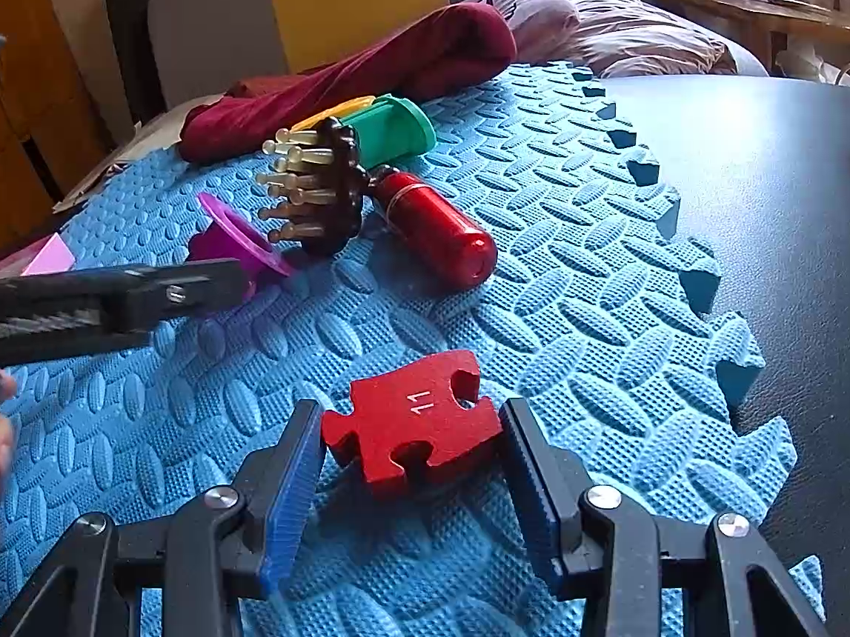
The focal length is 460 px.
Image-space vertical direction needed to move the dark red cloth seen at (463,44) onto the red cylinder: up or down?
Down
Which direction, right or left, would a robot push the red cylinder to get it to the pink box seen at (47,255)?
Left
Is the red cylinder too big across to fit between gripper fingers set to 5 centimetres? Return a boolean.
False
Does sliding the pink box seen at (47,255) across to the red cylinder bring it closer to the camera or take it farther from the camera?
Closer
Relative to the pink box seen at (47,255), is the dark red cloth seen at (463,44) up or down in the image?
Up
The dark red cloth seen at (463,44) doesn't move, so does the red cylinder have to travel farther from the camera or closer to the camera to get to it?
Farther
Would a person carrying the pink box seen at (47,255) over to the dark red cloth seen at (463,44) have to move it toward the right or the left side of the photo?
Right
